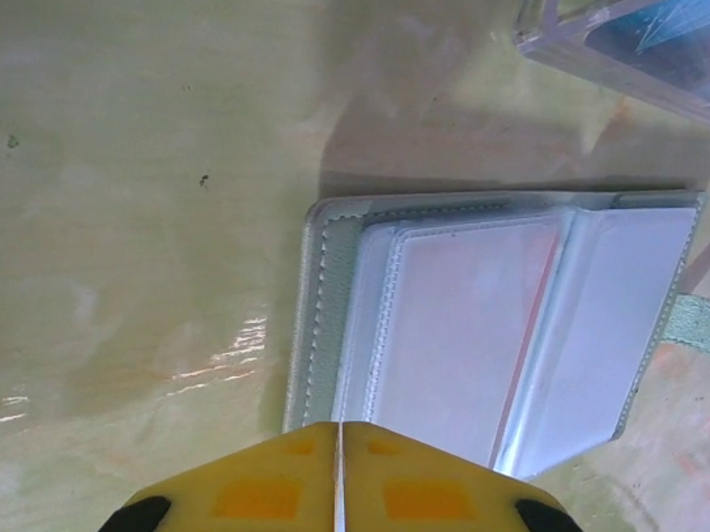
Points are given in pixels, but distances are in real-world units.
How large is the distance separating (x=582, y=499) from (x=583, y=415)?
81 mm

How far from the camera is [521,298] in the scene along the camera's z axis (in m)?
0.135

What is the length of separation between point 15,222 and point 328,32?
6.0 centimetres

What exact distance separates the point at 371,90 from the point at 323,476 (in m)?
0.069

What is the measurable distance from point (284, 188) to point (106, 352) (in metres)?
0.043

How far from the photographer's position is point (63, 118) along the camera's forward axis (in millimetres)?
72

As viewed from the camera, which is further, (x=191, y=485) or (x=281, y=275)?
(x=281, y=275)

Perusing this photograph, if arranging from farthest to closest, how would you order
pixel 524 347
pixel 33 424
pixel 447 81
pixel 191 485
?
pixel 524 347, pixel 447 81, pixel 33 424, pixel 191 485

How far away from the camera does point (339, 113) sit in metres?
0.097

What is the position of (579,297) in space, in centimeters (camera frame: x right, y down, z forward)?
(6.5, 0.9, 15.2)

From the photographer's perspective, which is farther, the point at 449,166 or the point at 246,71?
the point at 449,166

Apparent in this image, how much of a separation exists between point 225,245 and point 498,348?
80mm

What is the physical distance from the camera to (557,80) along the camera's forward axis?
0.125 metres

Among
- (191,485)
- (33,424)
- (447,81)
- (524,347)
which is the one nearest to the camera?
(191,485)

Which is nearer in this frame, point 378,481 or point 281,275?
point 378,481

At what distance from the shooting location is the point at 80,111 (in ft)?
0.240

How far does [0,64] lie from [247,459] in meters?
0.065

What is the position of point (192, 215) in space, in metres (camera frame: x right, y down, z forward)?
(-0.028, -0.009, 0.089)

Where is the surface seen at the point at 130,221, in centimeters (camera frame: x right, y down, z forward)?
(-3.7, -0.7, 8.3)

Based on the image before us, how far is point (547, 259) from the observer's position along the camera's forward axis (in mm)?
136

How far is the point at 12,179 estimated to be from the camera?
0.235ft

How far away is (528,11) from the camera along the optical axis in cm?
11.2

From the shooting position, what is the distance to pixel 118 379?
0.093 metres
